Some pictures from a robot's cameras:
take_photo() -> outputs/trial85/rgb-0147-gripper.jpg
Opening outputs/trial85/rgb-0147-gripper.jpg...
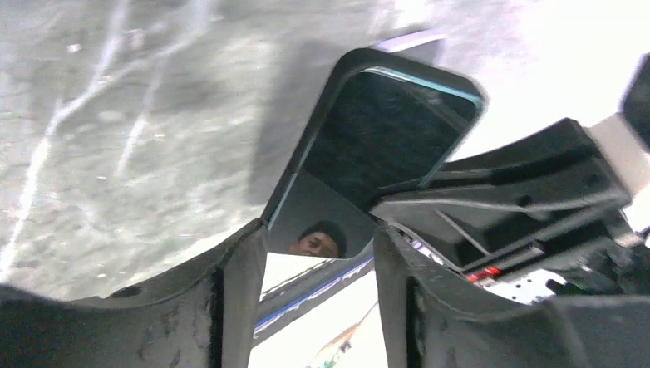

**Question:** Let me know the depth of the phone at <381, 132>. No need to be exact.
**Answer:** About 162 mm.

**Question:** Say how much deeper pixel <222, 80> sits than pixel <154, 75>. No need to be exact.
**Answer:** About 23 mm.

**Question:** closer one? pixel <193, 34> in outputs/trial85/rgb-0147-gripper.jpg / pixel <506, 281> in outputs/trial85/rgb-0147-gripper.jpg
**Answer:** Pixel <193, 34> in outputs/trial85/rgb-0147-gripper.jpg.

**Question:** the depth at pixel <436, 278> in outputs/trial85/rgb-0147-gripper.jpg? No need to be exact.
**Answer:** About 85 mm.

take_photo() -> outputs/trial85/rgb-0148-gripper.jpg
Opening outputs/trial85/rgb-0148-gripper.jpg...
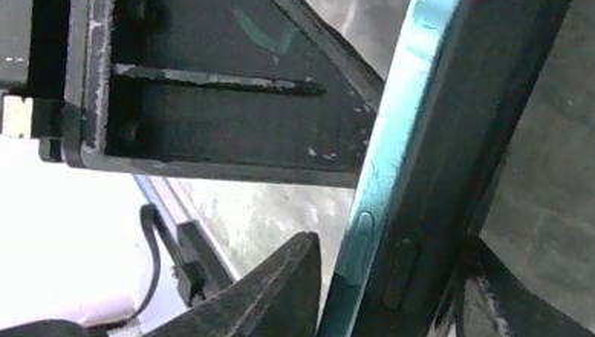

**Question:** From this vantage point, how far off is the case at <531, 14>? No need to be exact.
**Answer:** About 100 mm.

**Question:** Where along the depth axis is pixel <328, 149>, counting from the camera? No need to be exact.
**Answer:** About 168 mm.

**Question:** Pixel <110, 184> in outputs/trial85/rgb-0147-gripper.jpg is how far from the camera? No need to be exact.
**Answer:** About 162 mm.

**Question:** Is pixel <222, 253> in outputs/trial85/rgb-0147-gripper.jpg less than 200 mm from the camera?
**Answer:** Yes.

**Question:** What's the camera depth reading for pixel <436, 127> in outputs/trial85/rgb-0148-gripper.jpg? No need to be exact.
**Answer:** About 107 mm.

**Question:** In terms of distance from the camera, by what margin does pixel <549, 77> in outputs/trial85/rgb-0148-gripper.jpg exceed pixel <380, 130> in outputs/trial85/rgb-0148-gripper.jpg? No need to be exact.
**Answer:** About 41 mm.

